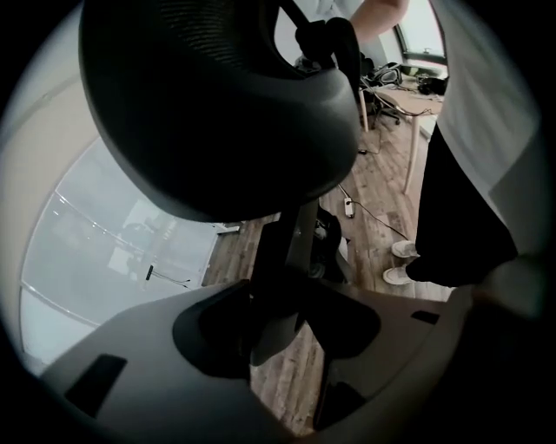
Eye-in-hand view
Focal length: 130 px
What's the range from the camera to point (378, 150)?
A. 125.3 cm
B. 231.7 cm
A. 125.3 cm
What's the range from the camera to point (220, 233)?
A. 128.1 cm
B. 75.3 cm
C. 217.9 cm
C. 217.9 cm
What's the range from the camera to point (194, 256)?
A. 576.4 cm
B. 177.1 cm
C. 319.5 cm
B. 177.1 cm
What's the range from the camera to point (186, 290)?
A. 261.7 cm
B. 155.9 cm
B. 155.9 cm
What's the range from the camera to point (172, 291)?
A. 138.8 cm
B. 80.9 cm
A. 138.8 cm
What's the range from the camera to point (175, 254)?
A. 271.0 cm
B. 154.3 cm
B. 154.3 cm
